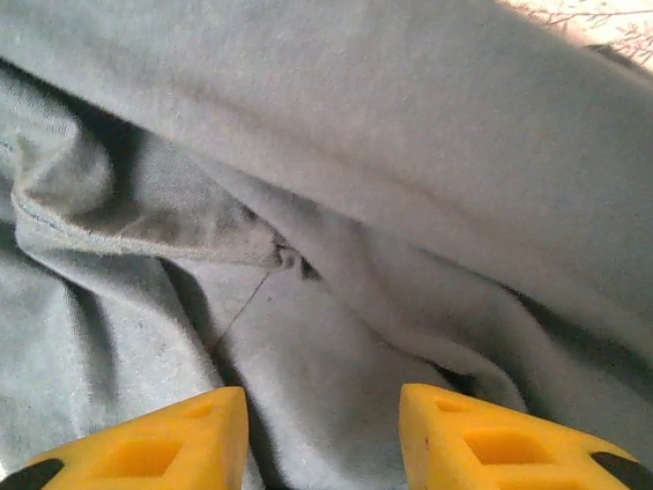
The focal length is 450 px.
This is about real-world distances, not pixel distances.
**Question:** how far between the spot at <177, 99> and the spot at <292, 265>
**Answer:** That's roughly 5.9 centimetres.

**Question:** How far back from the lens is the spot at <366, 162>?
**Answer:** It's about 11.8 centimetres away.

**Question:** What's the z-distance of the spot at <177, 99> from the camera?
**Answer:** The depth is 11.6 centimetres.

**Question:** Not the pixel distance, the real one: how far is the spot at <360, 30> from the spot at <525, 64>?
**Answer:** Roughly 4.3 centimetres in a straight line.

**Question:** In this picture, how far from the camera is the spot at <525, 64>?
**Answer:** It's roughly 11.3 centimetres from the lens.

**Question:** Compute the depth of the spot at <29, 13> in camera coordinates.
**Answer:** 11.3 centimetres from the camera.

